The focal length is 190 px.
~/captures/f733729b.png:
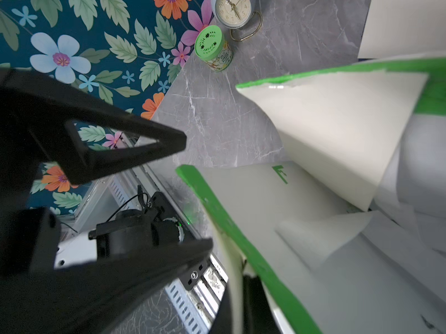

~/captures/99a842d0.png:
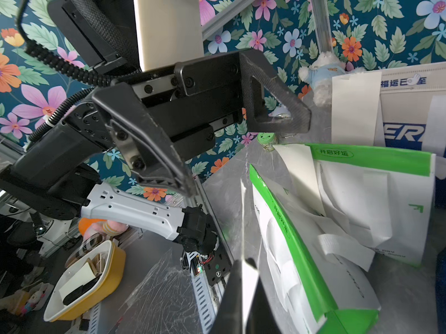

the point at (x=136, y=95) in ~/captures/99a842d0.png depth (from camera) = 0.131 m
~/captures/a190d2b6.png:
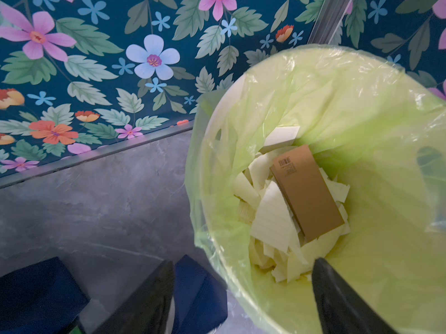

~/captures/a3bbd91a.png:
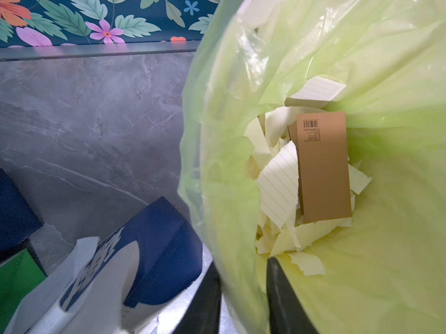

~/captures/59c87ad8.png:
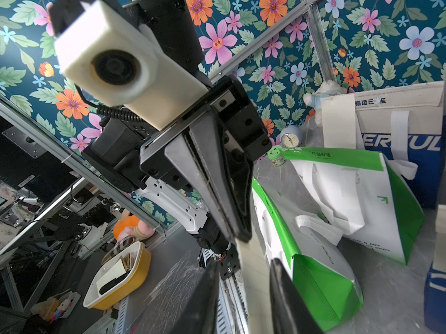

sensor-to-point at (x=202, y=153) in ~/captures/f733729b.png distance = 0.415 m
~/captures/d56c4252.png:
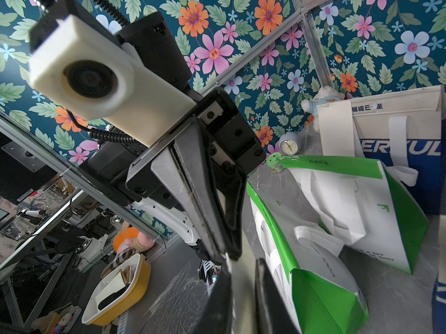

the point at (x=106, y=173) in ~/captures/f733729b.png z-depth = 0.130 m
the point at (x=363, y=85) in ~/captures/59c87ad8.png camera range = 0.683 m
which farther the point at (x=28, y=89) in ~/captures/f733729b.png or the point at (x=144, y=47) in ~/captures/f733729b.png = the point at (x=144, y=47) in ~/captures/f733729b.png
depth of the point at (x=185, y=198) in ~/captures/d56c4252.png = 0.113 m
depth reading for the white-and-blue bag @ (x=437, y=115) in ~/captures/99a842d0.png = 0.230 m
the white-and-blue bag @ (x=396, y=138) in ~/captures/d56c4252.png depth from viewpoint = 0.305 m
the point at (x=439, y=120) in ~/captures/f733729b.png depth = 0.063 m
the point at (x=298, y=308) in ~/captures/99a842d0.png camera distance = 0.202 m
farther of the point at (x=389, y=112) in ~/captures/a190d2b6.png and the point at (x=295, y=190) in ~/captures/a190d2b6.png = the point at (x=295, y=190) in ~/captures/a190d2b6.png
